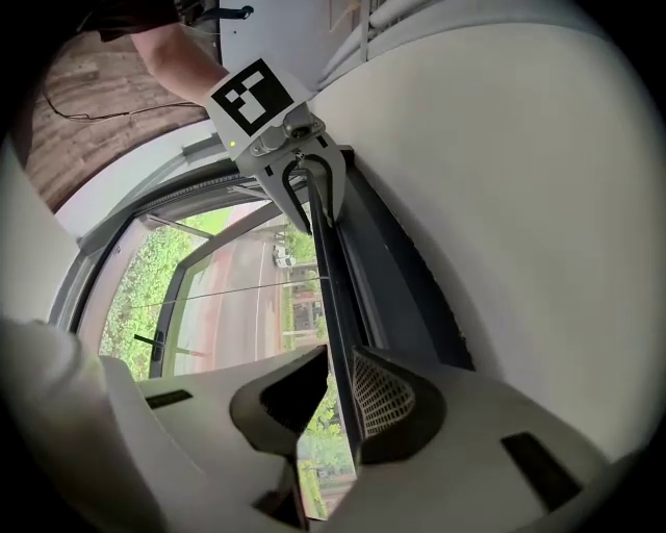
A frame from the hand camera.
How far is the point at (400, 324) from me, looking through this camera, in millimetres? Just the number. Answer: 137
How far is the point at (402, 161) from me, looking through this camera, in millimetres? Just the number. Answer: 190
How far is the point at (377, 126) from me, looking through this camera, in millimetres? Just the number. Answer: 230
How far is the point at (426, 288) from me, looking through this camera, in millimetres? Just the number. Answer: 155
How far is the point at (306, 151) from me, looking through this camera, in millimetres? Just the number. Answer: 152
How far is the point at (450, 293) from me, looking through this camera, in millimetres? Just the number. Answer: 146
